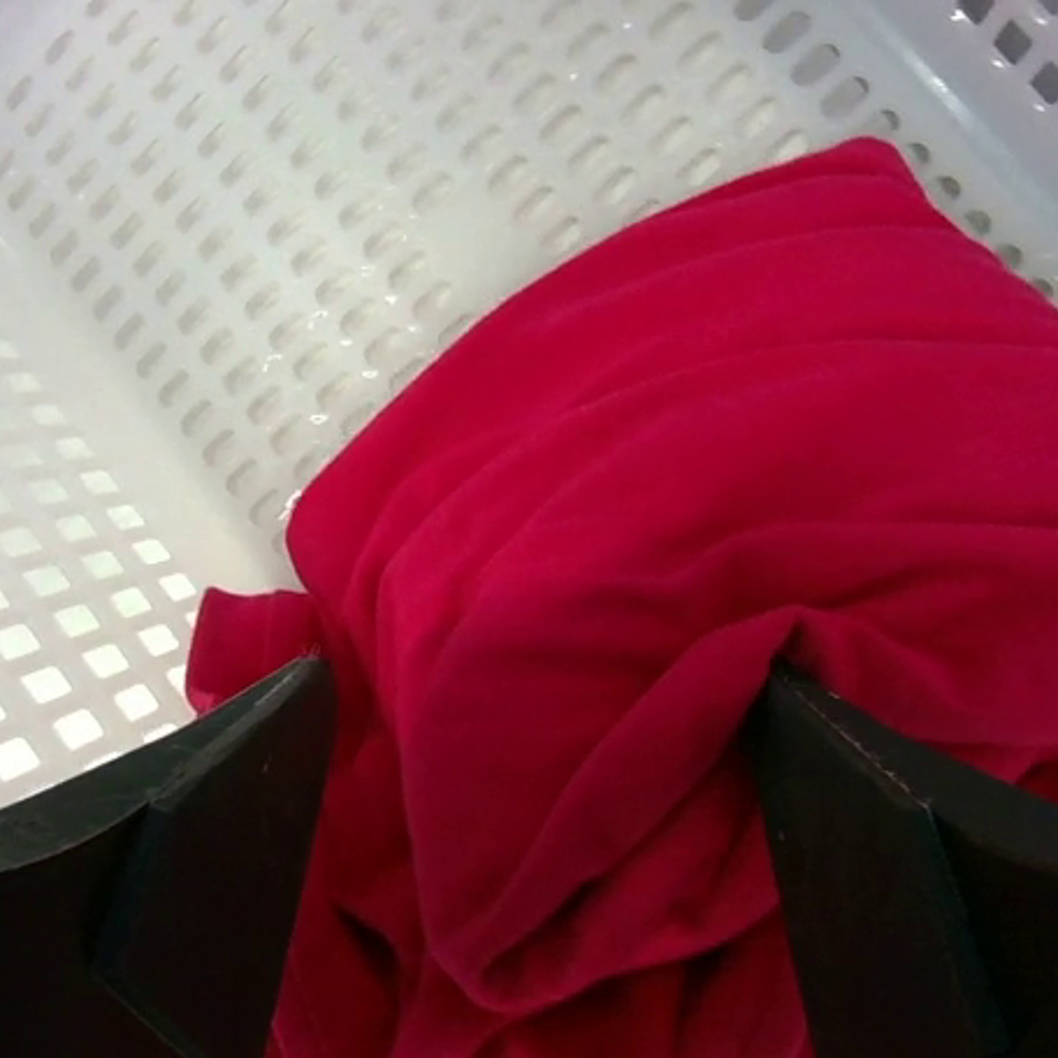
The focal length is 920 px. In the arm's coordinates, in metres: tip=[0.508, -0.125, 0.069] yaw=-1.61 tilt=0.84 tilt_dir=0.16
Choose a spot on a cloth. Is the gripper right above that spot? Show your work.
Cloth: at (783, 423)
Going straight down, the gripper lands at: (534, 681)
Offset right in the image: about 0.038 m
Offset up in the image: about 0.041 m
Image right, in the arm's axes = (cos(yaw), sin(yaw)) = (cos(-1.61), sin(-1.61)) = (-0.039, -0.999)
Image up, in the arm's axes = (-sin(yaw), cos(yaw)) = (0.999, -0.039)
Move = offset right * image right + offset up * image up = 0.038 * (-0.039, -0.999) + 0.041 * (0.999, -0.039) = (0.039, -0.040) m
Target = tip + move = (0.508, -0.125) + (0.039, -0.040) = (0.547, -0.165) m
Distance to move = sqrt(0.039^2 + (-0.040)^2) = 0.056 m
Lined up (within 0.02 m)? 0.056 >= 0.02, so no
